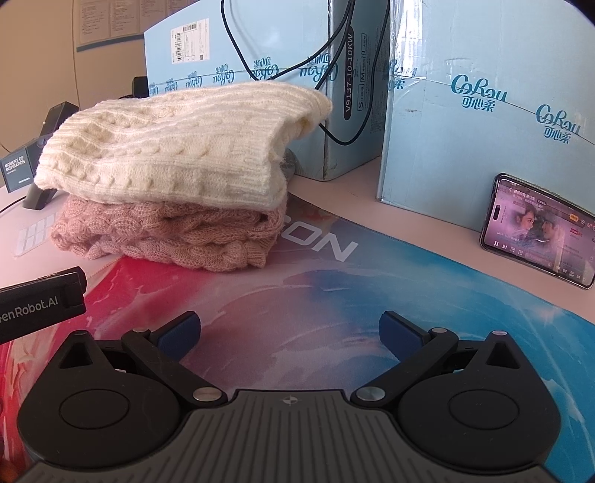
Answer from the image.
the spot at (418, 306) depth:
0.170 m
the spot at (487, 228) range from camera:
0.216 m
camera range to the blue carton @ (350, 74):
0.274 m
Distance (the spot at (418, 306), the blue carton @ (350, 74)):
0.263 m
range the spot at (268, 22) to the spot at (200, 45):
0.156 m
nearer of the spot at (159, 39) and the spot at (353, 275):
The spot at (353, 275)
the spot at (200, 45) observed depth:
0.345 m
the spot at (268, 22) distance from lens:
0.255 m
